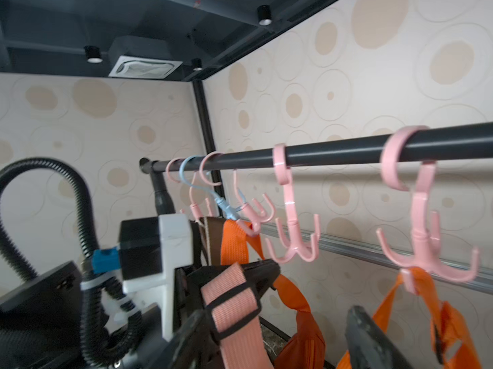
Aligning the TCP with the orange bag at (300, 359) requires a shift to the right.
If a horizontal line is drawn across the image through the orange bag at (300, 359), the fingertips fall above it.
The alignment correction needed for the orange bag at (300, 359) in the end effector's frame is 1.6 inches to the right and 15.0 inches down.
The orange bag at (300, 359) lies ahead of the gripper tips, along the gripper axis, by 7.6 inches.
